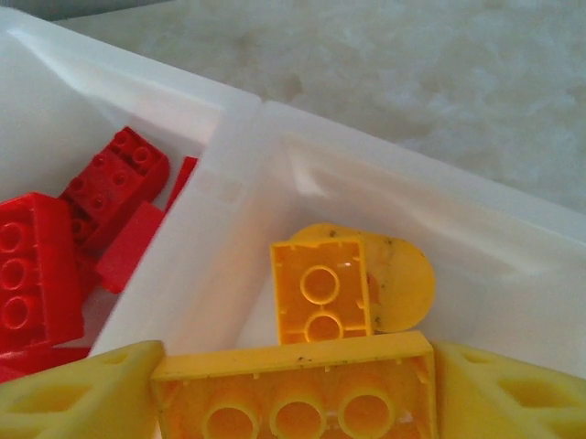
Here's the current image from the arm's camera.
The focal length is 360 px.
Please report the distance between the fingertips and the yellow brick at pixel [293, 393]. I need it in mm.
13
